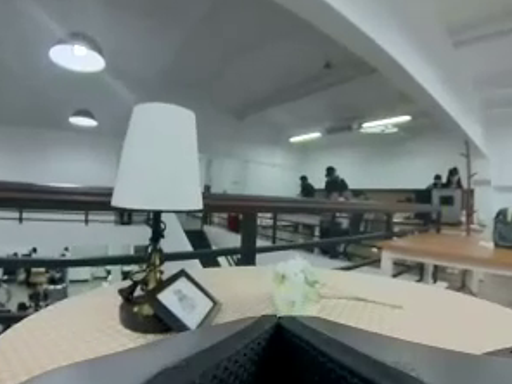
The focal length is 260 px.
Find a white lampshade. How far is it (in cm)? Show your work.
Pixel: (158, 163)
Opposite edges: (121, 156), (198, 156)
Size in the image = 198 - 121 = 77 px
Real size: about 12.0 cm
Distance = focal length * real size / size in the image = 260 * 12.0 / 77 = 40.5 cm
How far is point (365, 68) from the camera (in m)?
3.77
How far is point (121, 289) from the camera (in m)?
0.43
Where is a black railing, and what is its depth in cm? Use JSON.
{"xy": [94, 201], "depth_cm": 69.0}
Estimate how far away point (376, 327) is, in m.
0.43
